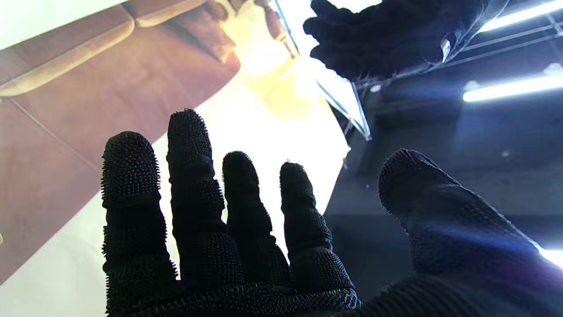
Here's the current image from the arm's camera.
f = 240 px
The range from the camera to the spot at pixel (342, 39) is 25 cm.
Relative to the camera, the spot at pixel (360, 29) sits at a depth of 25 cm.
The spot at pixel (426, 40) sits 21 cm from the camera.
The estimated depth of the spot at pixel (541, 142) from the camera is 224 cm.
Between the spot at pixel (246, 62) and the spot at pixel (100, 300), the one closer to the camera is the spot at pixel (100, 300).
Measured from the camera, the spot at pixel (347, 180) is 290 cm away.
